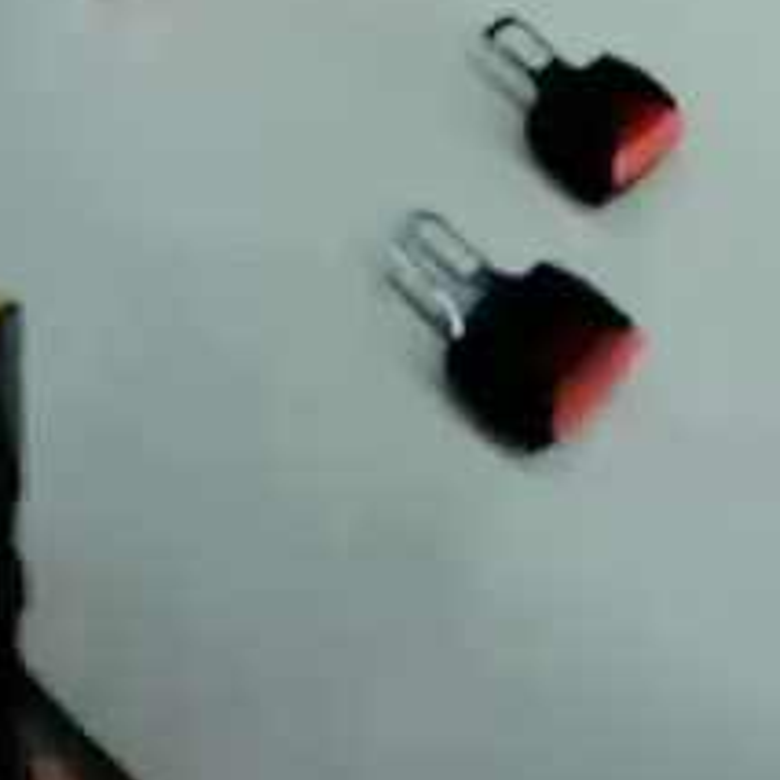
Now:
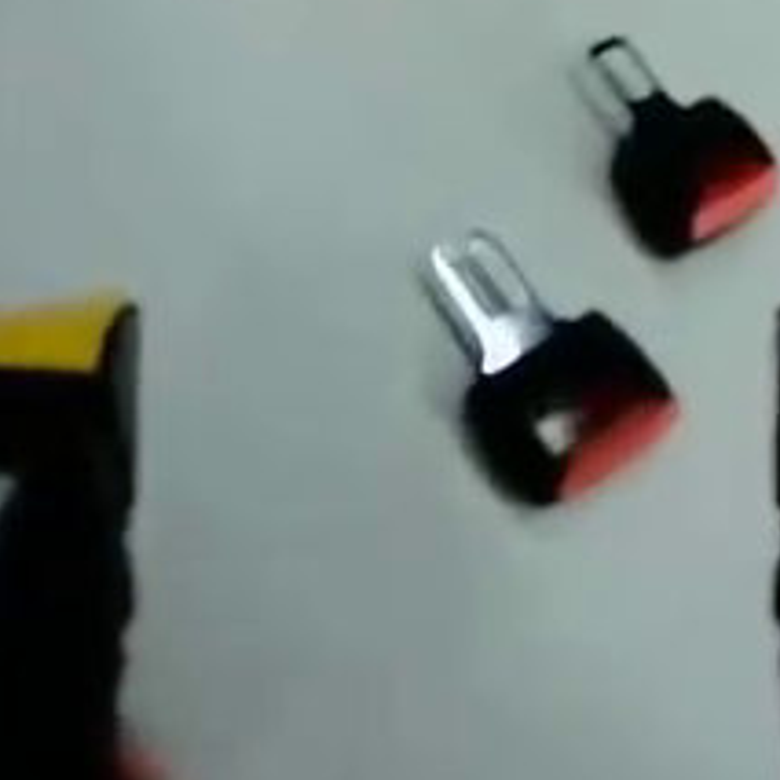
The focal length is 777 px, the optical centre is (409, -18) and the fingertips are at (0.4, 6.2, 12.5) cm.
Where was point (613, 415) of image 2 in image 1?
[581, 356]
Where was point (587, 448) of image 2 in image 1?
[565, 390]
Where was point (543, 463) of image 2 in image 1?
[527, 409]
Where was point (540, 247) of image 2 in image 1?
[474, 214]
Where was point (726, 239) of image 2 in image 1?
[646, 179]
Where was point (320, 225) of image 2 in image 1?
[267, 231]
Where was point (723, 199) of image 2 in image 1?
[635, 144]
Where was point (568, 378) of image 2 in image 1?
[532, 329]
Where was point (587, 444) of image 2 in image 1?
[565, 386]
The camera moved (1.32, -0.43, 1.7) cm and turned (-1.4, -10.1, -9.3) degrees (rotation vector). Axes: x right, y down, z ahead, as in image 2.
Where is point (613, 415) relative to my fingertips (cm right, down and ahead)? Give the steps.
In image 1: (581, 356)
Lens distortion: too large to triangulate
Depth by eye ≈ 18.7 cm
Right of the camera ≈ 5.7 cm
Down from the camera ≈ 12.1 cm
From the fingertips = (right, down, depth) − fingertips = (5.7, 12.1, 18.7) − (0.4, 6.2, 12.5) = (5.3, 5.9, 6.2) cm
If I closed now, would that point be between the fingertips? no
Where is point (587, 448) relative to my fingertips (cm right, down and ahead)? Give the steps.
In image 1: (565, 390)
Lens distortion: too large to triangulate
Depth by eye ≈ 18.0 cm
Right of the camera ≈ 4.9 cm
Down from the camera ≈ 12.7 cm
From the fingertips = (right, down, depth) − fingertips = (4.9, 12.7, 18.0) − (0.4, 6.2, 12.5) = (4.5, 6.5, 5.5) cm
If I closed now, would that point be between the fingertips? no
